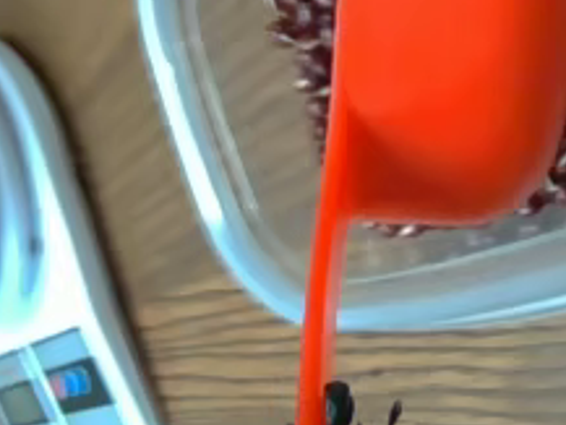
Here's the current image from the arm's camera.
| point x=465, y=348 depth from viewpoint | 10.0 in |
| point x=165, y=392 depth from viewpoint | 15.3 in |
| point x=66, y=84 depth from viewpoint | 15.7 in |
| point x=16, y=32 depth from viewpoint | 16.8 in |
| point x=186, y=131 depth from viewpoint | 8.2 in |
